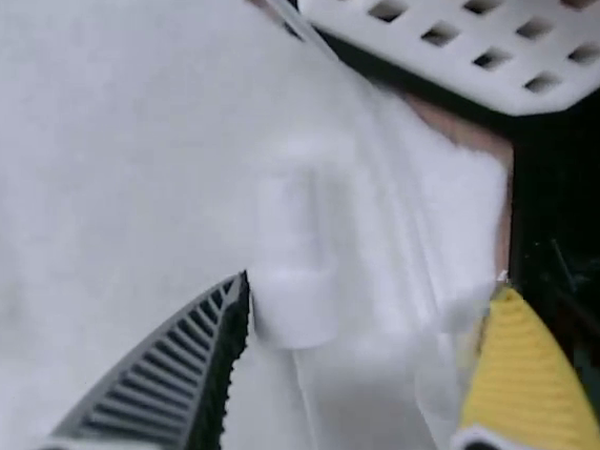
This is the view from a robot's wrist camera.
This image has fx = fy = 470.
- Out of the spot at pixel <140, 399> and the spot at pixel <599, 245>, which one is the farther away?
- the spot at pixel <599, 245>
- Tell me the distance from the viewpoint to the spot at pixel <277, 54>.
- 4.5in
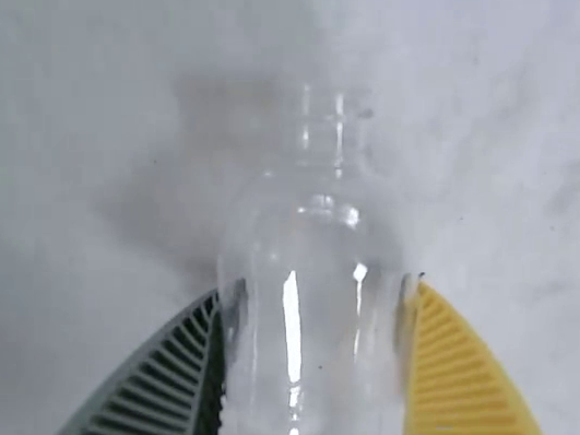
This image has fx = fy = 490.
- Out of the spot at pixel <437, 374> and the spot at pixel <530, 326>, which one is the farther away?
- the spot at pixel <530, 326>
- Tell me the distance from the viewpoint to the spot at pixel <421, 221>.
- 4.9in
